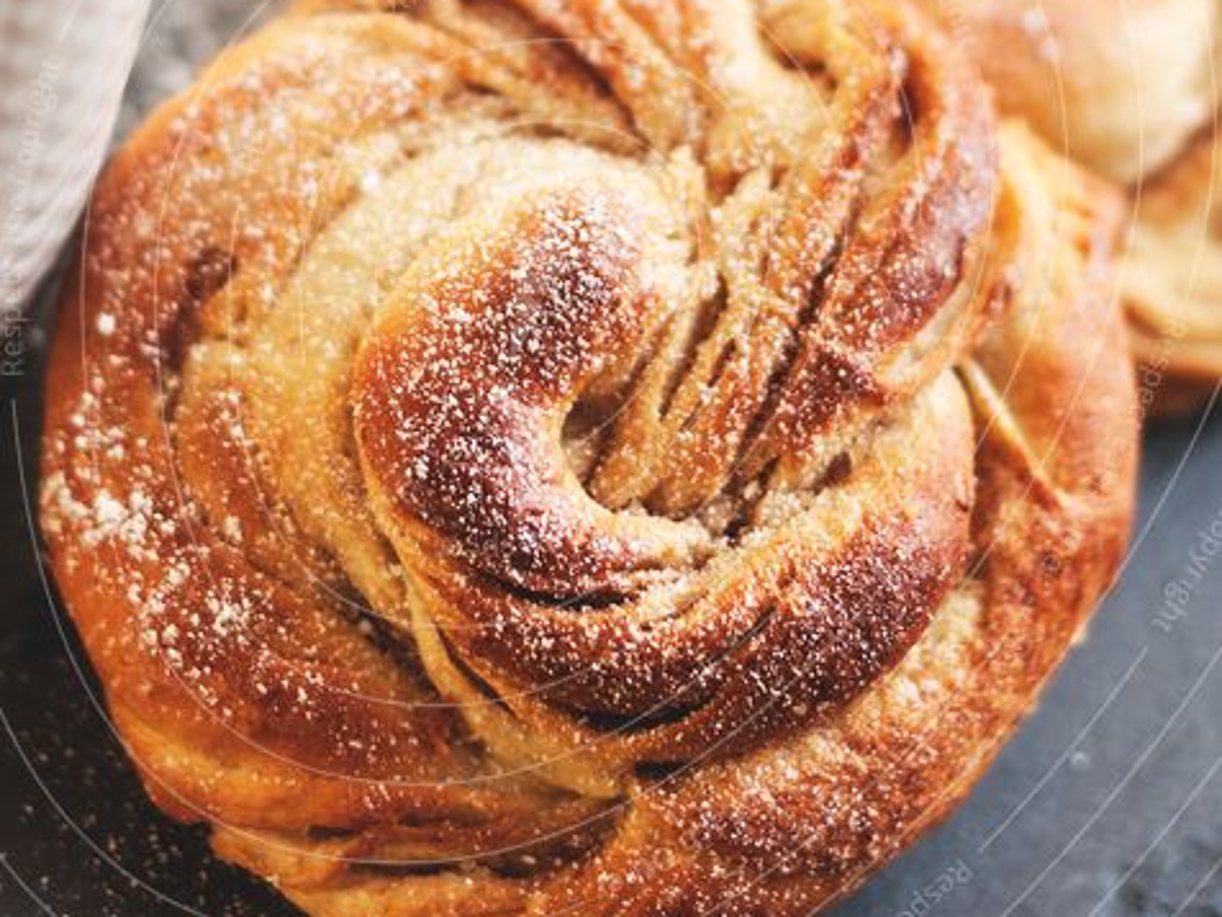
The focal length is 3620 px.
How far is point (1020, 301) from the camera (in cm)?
33.6
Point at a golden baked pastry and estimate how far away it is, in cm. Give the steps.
Pixel: (581, 443)
Edges: (111, 705), (1074, 173)
Size in the image = sqrt((1074 - 111)^2 + (705 - 173)^2) = 1100 px
True size ≈ 9.8 cm
Distance from the camera = focal length * true size / size in the image = 3620 * 9.8 / 1100 = 32.3 cm
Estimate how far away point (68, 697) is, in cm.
34.4
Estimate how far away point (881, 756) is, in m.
0.32
